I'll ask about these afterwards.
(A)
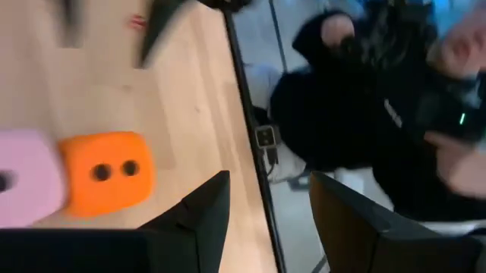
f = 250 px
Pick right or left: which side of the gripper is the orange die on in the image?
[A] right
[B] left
B

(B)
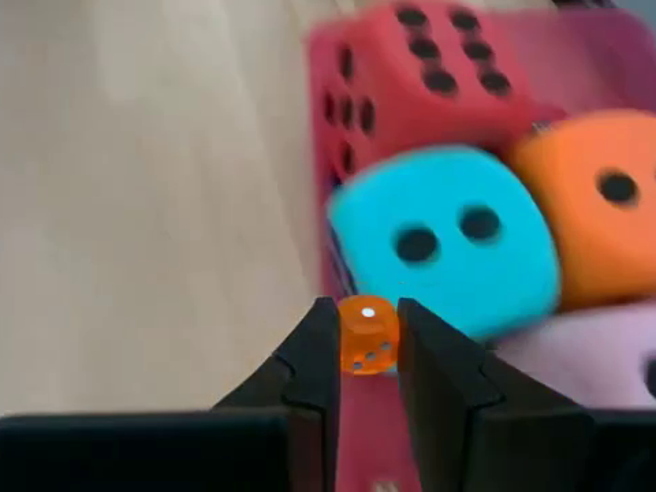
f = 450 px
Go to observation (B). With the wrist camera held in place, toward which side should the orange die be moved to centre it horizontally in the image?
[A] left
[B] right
A

